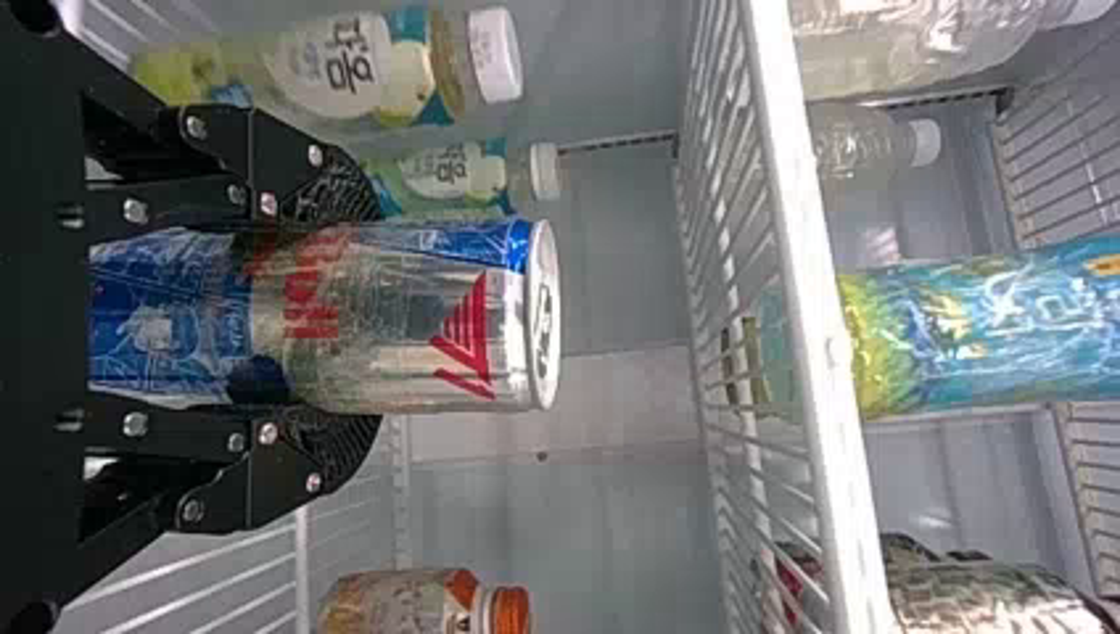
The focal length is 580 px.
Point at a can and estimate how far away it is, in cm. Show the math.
Location: (347, 318)
Opposite edges: (323, 231), (326, 411)
Apparent size = √((326 − 323)² + (411 − 231)²) = 180 px
Actual size ≈ 4.5 cm
Distance from the camera = focal length × actual size ÷ apparent size = 580 × 4.5 ÷ 180 = 14.5 cm
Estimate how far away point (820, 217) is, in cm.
18.0
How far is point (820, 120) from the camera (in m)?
0.359
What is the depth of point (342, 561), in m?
0.424
